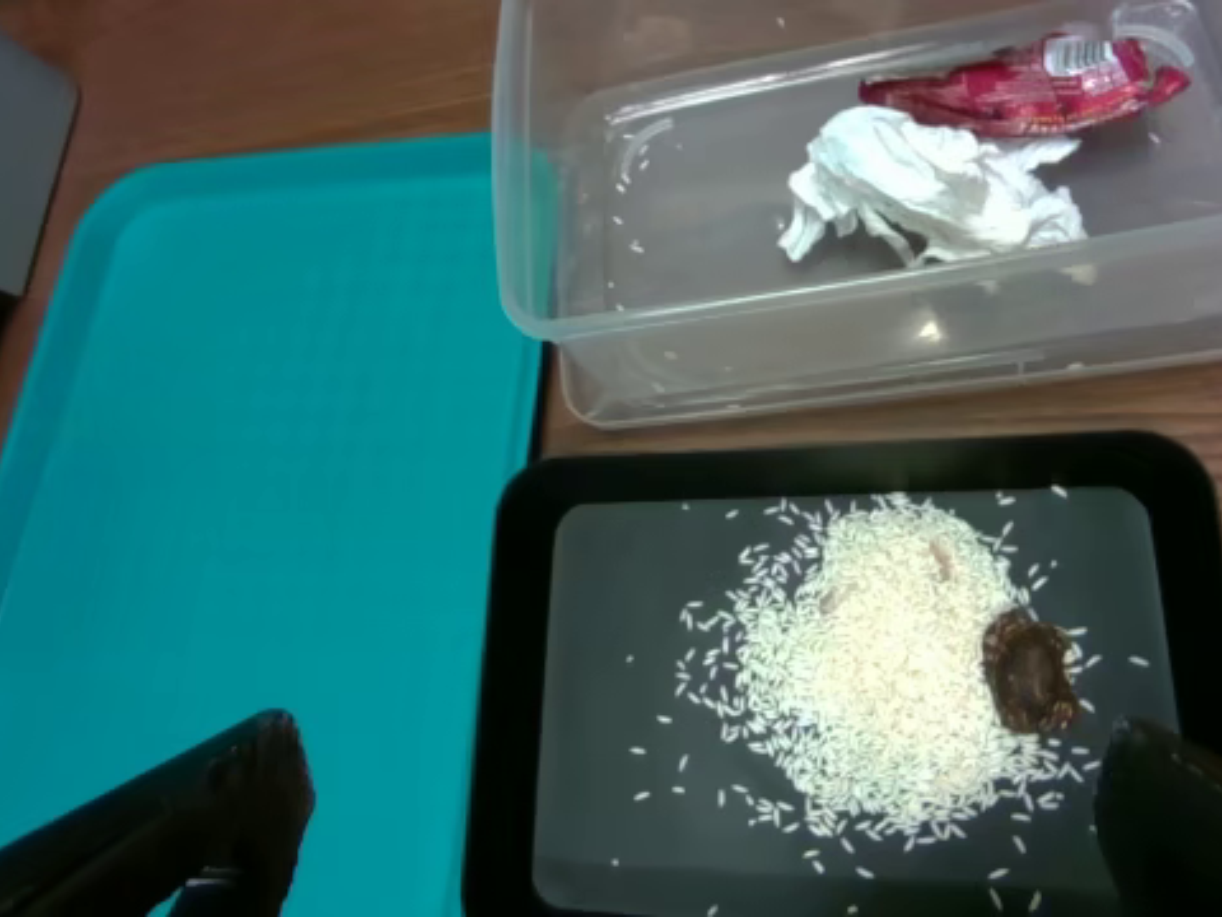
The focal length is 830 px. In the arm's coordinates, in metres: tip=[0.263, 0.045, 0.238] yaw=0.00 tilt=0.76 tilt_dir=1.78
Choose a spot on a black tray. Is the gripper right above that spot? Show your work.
Black tray: at (701, 864)
Where the gripper would land: (817, 730)
Error right in the image ≈ -0.047 m
Error up in the image ≈ -0.050 m
Image right, in the arm's axes = (cos(yaw), sin(yaw)) = (cos(0.00), sin(0.00)) = (1.000, 0.000)
Image up, in the arm's axes = (-sin(yaw), cos(yaw)) = (0.000, 1.000)
Move = error right × image right + error up × image up = -0.047 × (1.000, 0.000) + (-0.050) × (0.000, 1.000) = (-0.047, -0.050) m
New position = tip + move = (0.263, 0.045) + (-0.047, -0.050) = (0.216, -0.005) m
Length of the move = √((-0.047)² + (-0.050)²) = 0.069 m
Lined up (within 0.02 m)? 0.069 ≥ 0.02, so no
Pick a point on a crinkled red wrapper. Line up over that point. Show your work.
Crinkled red wrapper: at (1052, 87)
Where the gripper would land: (817, 730)
Error right in the image ≈ 0.113 m
Error up in the image ≈ 0.268 m
Image right, in the arm's axes = (cos(yaw), sin(yaw)) = (cos(0.00), sin(0.00)) = (1.000, 0.000)
Image up, in the arm's axes = (-sin(yaw), cos(yaw)) = (0.000, 1.000)
Move = error right × image right + error up × image up = 0.113 × (1.000, 0.000) + 0.268 × (0.000, 1.000) = (0.113, 0.268) m
New position = tip + move = (0.263, 0.045) + (0.113, 0.268) = (0.376, 0.313) m
Length of the move = √(0.113² + 0.268²) = 0.291 m
Lined up to begin with (within 0.02 m)? 0.291 ≥ 0.02, so no
